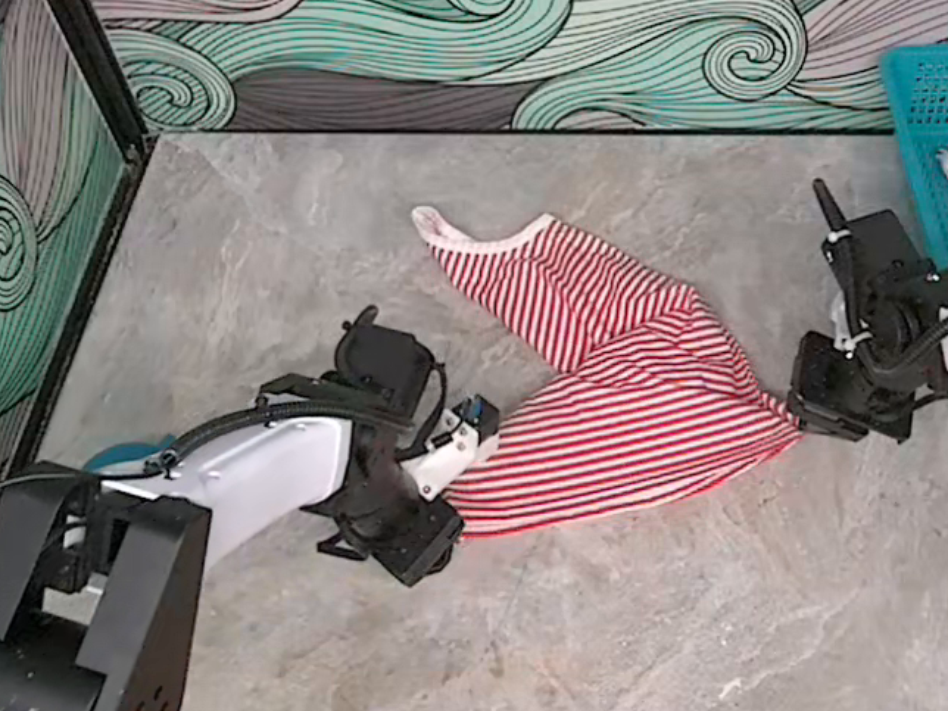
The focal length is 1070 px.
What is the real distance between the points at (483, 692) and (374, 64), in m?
0.691
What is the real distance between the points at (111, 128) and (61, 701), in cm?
90.1
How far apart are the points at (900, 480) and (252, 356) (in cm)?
62.3
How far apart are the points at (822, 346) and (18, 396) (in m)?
0.771
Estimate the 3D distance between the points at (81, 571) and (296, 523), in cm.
43.8
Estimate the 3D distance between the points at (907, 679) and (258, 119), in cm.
91.2
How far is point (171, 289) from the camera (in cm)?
110.0
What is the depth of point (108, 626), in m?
0.458
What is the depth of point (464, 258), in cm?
110.1
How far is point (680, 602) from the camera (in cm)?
89.2
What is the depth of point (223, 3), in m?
1.145
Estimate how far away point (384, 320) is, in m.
1.075
